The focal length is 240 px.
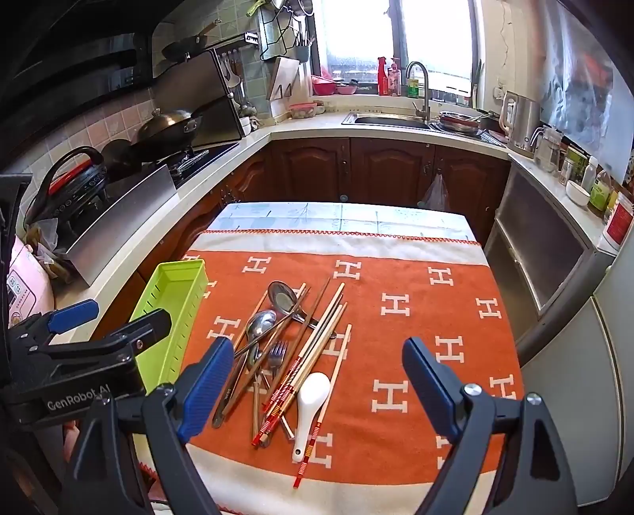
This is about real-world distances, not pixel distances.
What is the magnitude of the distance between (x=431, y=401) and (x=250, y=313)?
0.338 m

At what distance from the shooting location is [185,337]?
338 mm

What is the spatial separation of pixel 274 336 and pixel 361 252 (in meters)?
0.234

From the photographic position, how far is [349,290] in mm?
398

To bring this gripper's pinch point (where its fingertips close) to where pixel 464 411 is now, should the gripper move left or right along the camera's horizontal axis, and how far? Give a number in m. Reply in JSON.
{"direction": "right", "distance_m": 0.052}

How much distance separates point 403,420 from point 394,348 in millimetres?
105

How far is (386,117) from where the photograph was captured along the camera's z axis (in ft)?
3.598

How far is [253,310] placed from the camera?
0.385m

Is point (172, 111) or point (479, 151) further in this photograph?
point (479, 151)

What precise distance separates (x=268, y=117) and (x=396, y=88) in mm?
799

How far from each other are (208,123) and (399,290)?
1.016m

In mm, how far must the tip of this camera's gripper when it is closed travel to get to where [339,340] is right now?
217

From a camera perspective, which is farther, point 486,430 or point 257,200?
point 257,200

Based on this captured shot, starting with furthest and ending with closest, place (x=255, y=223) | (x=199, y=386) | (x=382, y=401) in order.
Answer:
(x=255, y=223)
(x=382, y=401)
(x=199, y=386)

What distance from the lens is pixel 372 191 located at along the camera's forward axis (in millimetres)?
1035

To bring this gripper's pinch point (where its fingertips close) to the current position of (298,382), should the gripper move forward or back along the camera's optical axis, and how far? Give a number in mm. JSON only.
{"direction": "forward", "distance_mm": 152}

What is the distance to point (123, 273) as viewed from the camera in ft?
1.196

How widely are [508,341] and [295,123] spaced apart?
1.216 metres

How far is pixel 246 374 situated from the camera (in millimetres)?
305

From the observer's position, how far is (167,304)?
399 mm

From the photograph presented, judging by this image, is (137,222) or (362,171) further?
(362,171)

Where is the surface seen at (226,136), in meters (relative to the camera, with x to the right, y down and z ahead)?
(-0.394, -0.594, 0.877)

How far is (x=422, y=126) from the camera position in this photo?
97.1cm

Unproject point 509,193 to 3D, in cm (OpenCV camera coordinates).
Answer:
(83.6, -34.4, 76.6)

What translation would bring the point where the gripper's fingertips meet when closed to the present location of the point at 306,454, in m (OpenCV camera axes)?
(-0.014, 0.174, 0.094)

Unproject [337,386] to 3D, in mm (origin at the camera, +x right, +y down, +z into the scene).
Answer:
(25, 146, 287)

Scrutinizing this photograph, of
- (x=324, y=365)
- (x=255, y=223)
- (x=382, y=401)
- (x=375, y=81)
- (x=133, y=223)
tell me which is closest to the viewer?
(x=382, y=401)
